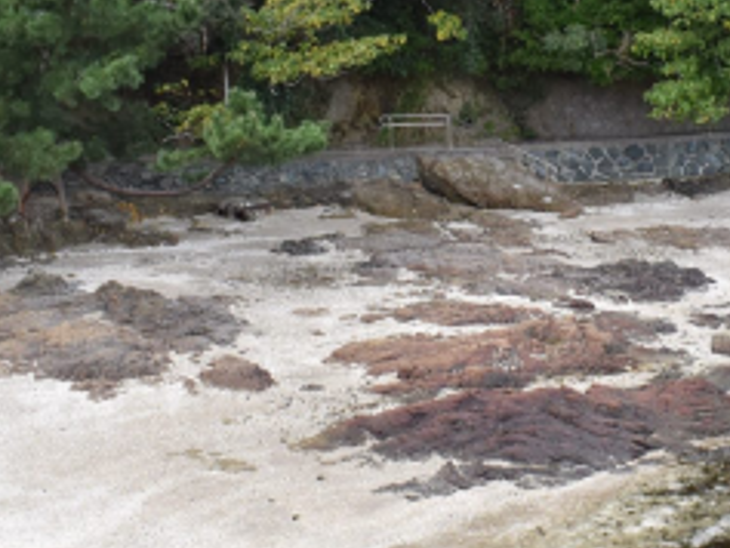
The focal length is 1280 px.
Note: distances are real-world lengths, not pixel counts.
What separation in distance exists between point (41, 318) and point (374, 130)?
11937 mm

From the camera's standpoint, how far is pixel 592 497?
462 inches

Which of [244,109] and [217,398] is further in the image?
[244,109]

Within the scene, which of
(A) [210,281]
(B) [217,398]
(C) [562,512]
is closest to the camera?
(C) [562,512]

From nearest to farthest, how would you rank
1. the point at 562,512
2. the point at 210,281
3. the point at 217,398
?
the point at 562,512 < the point at 217,398 < the point at 210,281

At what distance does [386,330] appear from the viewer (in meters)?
16.7

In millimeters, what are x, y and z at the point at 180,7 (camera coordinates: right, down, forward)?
(-2849, -4178, 20315)

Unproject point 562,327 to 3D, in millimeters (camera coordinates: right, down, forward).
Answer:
(2540, 694, 16347)

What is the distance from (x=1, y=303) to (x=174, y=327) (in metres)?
2.46

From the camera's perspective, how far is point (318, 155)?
25700mm

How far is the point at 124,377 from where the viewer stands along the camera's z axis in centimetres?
1469

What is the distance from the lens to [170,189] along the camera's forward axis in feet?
79.3

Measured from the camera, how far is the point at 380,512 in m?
11.4

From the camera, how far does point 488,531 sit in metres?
11.0

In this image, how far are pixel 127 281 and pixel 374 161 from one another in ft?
27.4

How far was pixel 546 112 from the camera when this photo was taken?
2831 cm

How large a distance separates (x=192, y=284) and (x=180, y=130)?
4.88 metres

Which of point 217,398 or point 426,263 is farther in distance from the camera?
point 426,263

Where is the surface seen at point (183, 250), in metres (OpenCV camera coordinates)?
(-2.80, -0.39, 20.73)

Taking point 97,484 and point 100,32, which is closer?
point 97,484

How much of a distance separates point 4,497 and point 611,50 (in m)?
18.4

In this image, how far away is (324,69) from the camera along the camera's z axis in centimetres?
2350

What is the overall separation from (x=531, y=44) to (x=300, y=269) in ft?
33.4
